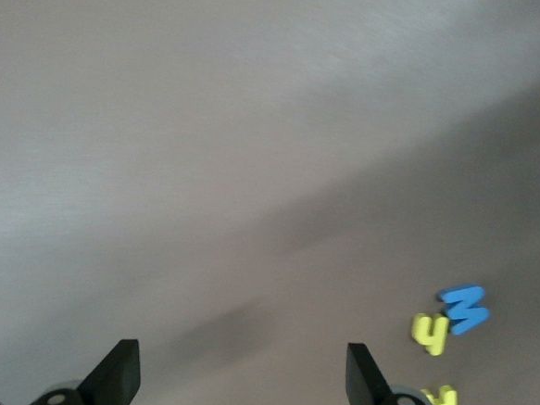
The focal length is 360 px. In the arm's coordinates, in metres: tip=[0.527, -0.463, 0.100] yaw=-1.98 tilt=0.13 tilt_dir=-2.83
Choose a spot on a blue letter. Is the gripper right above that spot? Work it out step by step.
Blue letter: at (466, 308)
Spot straight below the gripper: (239, 283)
Offset right in the picture ≈ 0.176 m
Offset up in the picture ≈ -0.027 m
Picture right, in the arm's axes = (cos(yaw), sin(yaw)) = (cos(-1.98), sin(-1.98)) = (-0.398, -0.917)
Picture up, in the arm's axes = (-sin(yaw), cos(yaw)) = (0.917, -0.398)
Move = offset right × picture right + offset up × picture up = 0.176 × (-0.398, -0.917) + (-0.027) × (0.917, -0.398) = (-0.095, -0.151) m
Target = tip + move = (0.527, -0.463) + (-0.095, -0.151) = (0.432, -0.614) m
Distance to move = √((-0.095)² + (-0.151)²) = 0.178 m
Lined up (within 0.02 m)? 0.178 ≥ 0.02, so no
